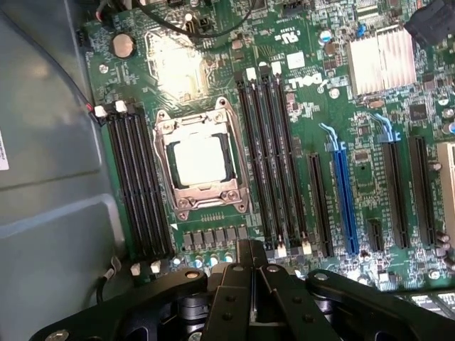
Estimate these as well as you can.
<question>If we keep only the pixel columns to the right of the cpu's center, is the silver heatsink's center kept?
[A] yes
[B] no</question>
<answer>A</answer>
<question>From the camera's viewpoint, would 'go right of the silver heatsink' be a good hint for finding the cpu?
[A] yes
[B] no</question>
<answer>B</answer>
